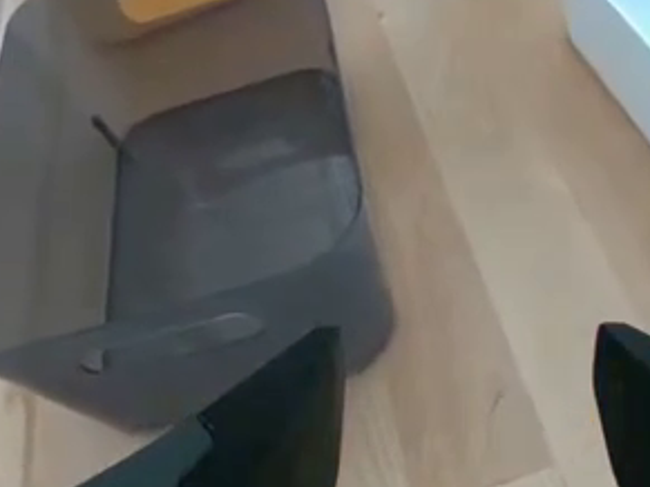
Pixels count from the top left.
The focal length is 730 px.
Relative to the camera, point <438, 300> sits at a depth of 269 millimetres.
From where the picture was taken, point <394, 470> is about 238 millimetres away.
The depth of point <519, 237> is 274 millimetres.
